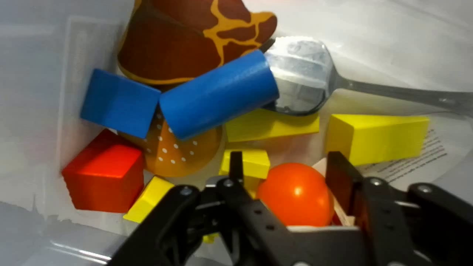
- the red block width estimate: 2.1 inches
- farther from lens, the blue cylinder or the metal utensil: The metal utensil
- range to the red block: 5.9 inches
